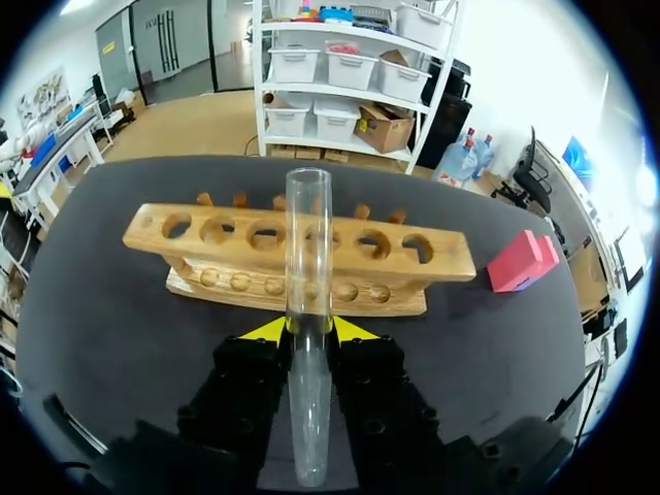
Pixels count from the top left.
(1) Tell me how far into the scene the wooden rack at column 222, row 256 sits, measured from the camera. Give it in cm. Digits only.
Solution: 11.1
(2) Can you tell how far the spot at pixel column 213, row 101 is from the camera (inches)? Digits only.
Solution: 90.2
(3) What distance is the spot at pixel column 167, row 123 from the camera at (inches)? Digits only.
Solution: 76.9
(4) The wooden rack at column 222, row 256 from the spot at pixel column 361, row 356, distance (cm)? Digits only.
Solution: 8.6
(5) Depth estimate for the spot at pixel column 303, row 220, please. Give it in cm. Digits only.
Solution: 9.9
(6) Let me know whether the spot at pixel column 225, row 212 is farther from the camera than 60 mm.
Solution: yes
